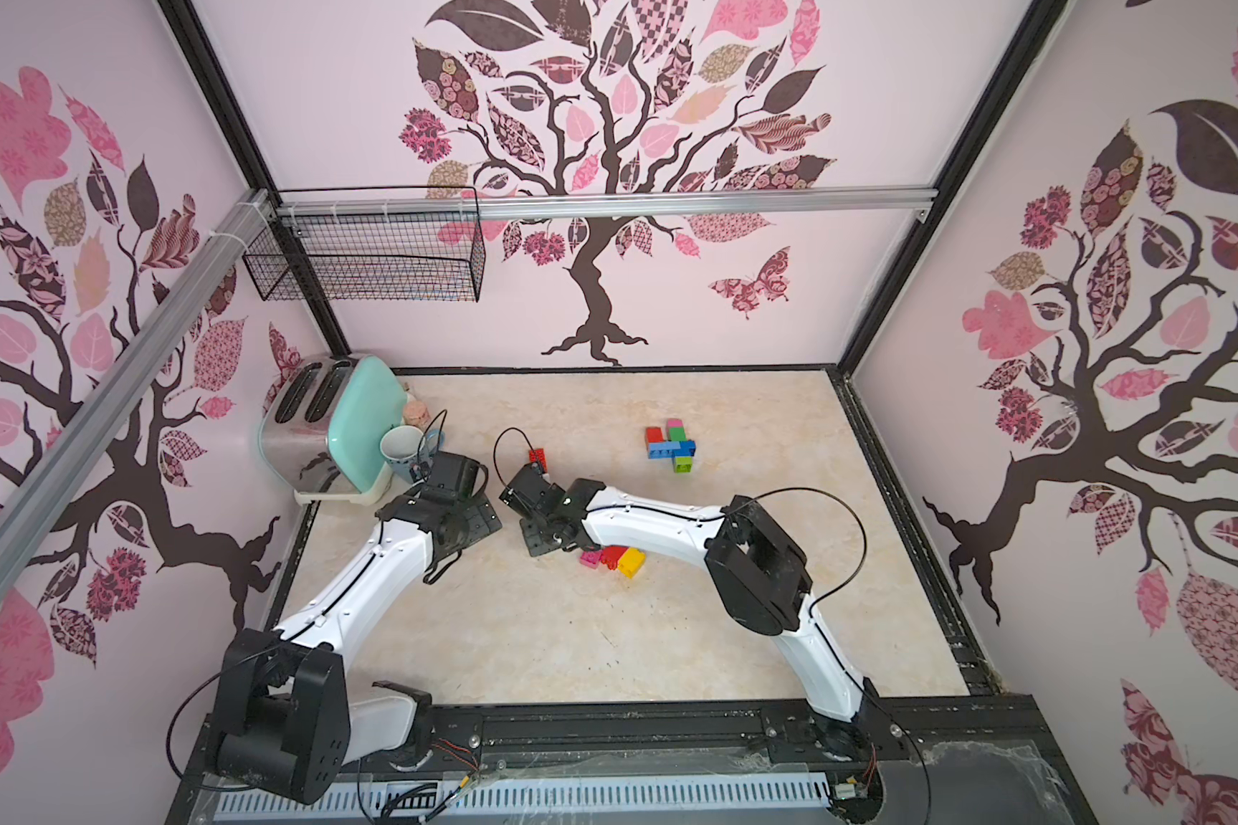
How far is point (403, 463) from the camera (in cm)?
96.2
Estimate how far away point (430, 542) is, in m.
0.591
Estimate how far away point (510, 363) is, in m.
1.276
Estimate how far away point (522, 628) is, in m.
0.859
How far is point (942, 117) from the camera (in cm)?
85.9
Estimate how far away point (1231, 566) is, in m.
0.544
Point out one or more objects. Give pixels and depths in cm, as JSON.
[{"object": "blue long lego brick", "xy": [672, 449], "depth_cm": 105.7}, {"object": "mint green toaster", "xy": [322, 426], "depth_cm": 89.4}, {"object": "black wire basket", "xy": [426, 244], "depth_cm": 96.0}, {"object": "blue floral mug", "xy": [407, 446], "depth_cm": 100.6}, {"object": "pink patterned small jar", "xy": [415, 413], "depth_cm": 101.0}]
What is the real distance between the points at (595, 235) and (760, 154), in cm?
32.4
